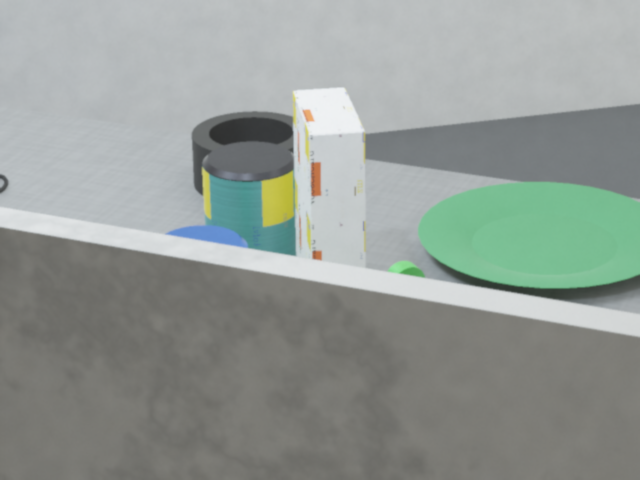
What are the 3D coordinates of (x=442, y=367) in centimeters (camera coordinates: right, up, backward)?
(5.4, -5.7, -82.2)

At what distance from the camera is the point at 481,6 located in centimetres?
398.3

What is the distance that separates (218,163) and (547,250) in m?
0.291

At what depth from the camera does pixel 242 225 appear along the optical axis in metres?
1.425

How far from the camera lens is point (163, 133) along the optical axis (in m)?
1.789

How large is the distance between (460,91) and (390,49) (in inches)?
7.70

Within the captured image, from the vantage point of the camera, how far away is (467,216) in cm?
157.8

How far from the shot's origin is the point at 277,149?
4.772ft

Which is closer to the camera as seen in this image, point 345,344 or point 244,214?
point 345,344

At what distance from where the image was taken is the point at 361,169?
1310 millimetres

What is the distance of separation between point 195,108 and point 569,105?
850 mm

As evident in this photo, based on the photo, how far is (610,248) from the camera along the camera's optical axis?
5.018ft

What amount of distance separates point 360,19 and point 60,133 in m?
2.188

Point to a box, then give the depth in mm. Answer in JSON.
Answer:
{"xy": [329, 177], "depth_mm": 1309}

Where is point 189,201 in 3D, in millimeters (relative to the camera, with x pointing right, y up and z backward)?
(-115, 34, -1639)

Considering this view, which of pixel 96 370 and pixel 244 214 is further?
pixel 244 214

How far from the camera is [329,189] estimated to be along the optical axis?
131.3 centimetres

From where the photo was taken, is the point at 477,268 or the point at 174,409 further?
the point at 477,268
